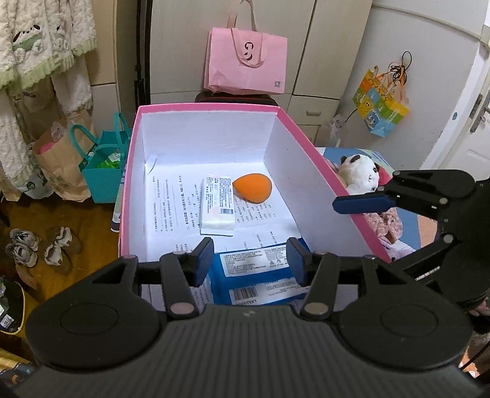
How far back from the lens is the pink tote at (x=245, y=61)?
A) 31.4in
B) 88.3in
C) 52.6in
A
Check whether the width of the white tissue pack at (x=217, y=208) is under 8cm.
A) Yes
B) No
A
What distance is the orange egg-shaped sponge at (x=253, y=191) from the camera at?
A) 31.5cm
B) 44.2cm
A
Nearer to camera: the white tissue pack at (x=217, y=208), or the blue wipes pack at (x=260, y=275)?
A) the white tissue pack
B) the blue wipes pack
B
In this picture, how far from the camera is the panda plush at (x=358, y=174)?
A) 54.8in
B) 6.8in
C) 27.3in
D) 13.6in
D
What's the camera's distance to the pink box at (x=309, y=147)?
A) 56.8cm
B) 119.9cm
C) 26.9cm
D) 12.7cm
C
